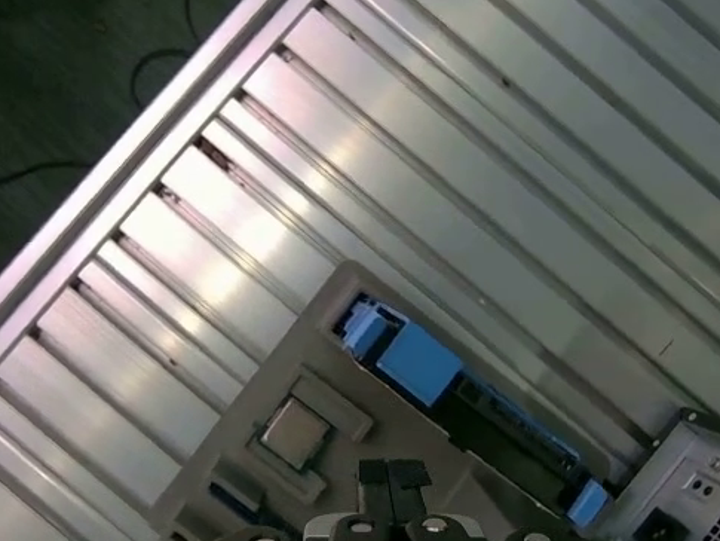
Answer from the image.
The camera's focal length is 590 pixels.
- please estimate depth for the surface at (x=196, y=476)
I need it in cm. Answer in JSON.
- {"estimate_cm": 36}
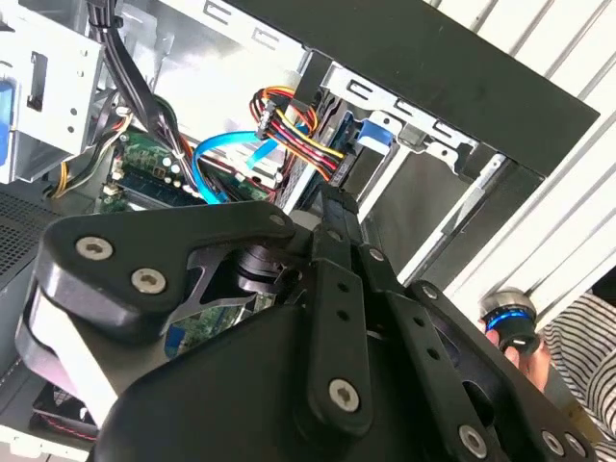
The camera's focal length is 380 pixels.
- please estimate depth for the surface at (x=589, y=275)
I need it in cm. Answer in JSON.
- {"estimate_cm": 44}
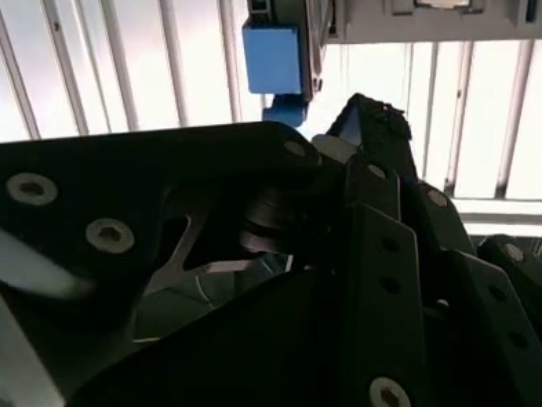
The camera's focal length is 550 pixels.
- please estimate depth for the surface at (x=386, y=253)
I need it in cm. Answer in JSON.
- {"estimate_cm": 9}
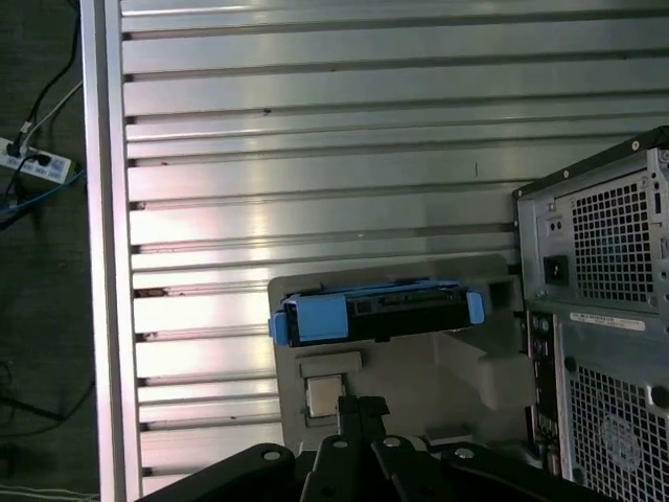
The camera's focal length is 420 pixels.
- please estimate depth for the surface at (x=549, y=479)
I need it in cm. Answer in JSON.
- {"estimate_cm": 9}
